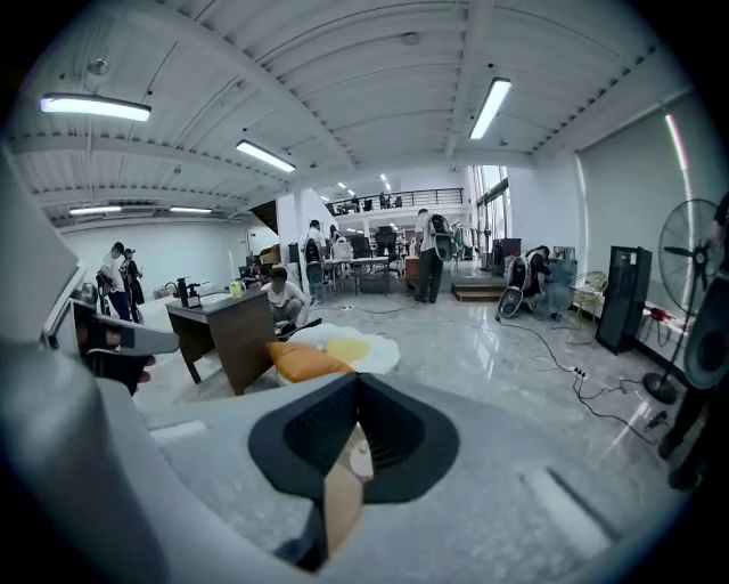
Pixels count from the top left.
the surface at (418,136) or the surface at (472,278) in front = surface at (418,136)
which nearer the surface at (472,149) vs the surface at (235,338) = surface at (235,338)
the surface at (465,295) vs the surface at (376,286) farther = surface at (376,286)
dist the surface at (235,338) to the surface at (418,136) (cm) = 359
